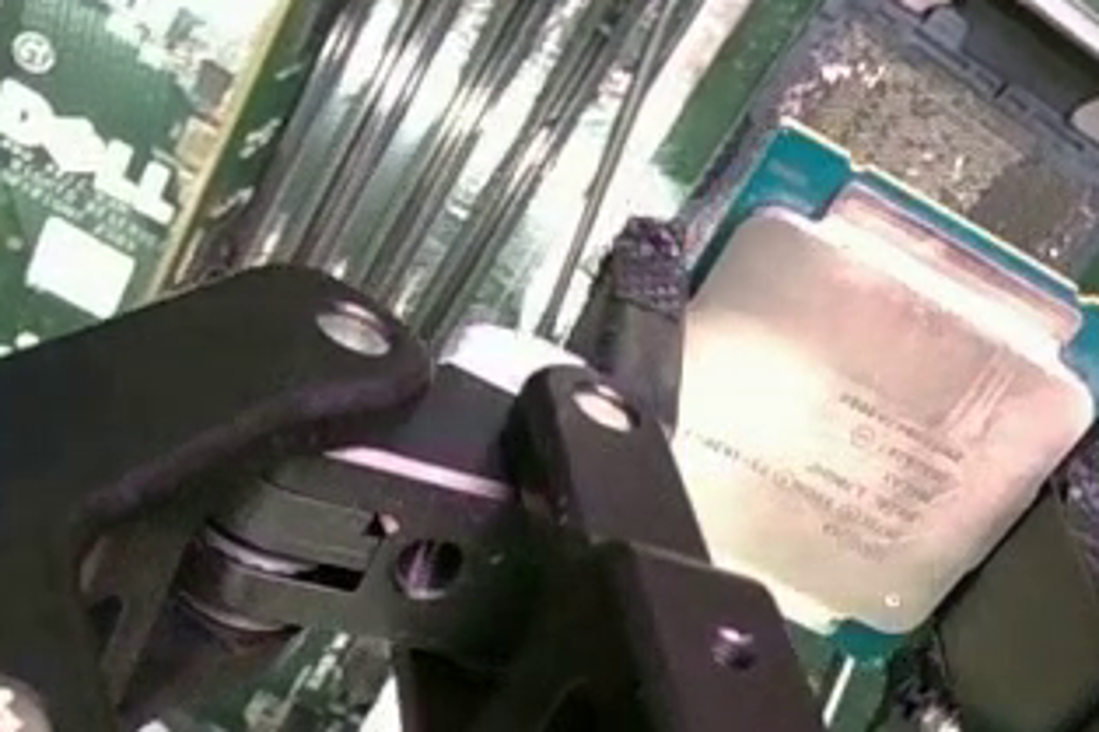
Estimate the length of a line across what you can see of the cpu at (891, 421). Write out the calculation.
Real size ≈ 4.3 cm
Edges: (682, 286), (1020, 505)
Apparent size = √((1020 − 682)² + (505 − 286)²) = 403 px
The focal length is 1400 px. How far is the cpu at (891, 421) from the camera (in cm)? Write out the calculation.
Depth = focal length × real size ÷ apparent size = 1400 × 4.3 ÷ 403 = 14.9 cm
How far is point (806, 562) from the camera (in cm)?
15.5
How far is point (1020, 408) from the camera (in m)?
0.143
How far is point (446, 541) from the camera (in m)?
0.104
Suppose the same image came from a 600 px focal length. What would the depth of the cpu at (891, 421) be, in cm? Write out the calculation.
Depth = focal length × real size ÷ apparent size = 600 × 4.3 ÷ 403 = 6.4 cm
